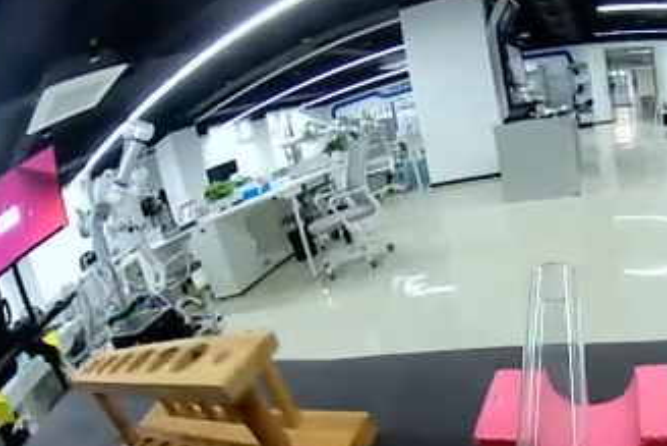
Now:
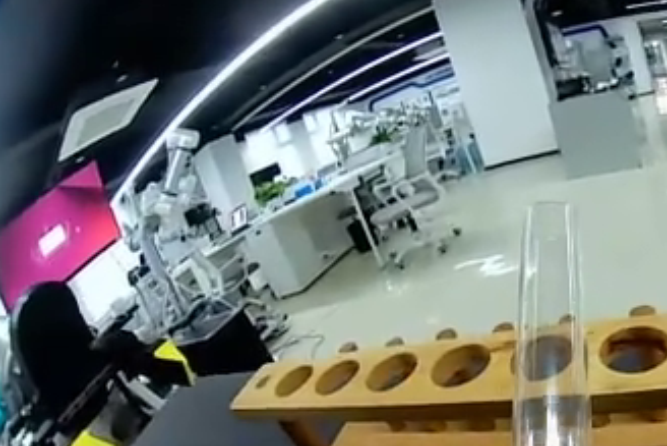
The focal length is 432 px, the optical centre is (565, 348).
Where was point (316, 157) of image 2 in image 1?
[273, 158]
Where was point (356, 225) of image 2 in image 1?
[296, 232]
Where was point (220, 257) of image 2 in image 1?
[166, 252]
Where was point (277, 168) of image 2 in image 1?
[234, 165]
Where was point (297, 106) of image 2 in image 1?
[261, 105]
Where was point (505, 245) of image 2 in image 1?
[438, 264]
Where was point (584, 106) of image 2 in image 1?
[529, 131]
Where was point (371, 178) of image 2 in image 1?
[314, 186]
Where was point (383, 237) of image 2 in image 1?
[322, 246]
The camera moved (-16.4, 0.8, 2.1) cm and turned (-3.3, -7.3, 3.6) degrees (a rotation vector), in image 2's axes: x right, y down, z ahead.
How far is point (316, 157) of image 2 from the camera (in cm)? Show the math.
Match in image 1: (273, 158)
Lens distortion: too large to triangulate
Estimated depth ≈ 519.9 cm
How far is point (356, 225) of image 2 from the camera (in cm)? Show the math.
Match in image 1: (296, 232)
Lens distortion: too large to triangulate
Estimated depth ≈ 342.2 cm
